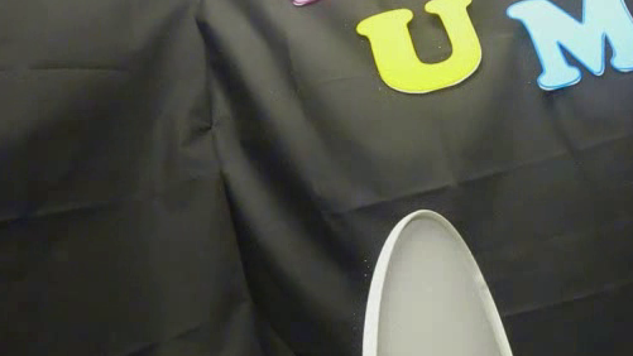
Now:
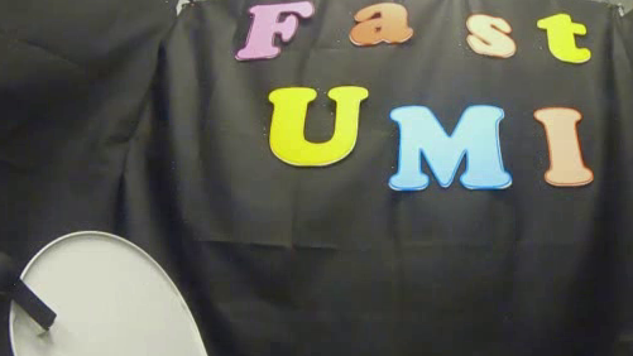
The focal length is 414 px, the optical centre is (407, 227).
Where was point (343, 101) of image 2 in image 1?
[446, 13]
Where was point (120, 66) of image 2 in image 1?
[163, 55]
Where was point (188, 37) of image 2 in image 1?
[226, 2]
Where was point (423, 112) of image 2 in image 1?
[542, 4]
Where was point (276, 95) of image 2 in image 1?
[365, 26]
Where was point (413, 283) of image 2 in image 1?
[605, 191]
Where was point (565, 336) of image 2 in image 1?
out of view
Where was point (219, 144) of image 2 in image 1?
[323, 97]
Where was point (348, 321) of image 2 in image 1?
[549, 251]
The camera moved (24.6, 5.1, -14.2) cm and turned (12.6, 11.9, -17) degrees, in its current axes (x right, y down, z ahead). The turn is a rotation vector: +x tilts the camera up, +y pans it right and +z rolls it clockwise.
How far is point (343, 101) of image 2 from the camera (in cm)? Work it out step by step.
In image 1: (446, 13)
Lens distortion: too large to triangulate
Depth by eye ≈ 123.4 cm
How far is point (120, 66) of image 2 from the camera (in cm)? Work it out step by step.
In image 1: (163, 55)
Lens distortion: too large to triangulate
Depth by eye ≈ 106.7 cm
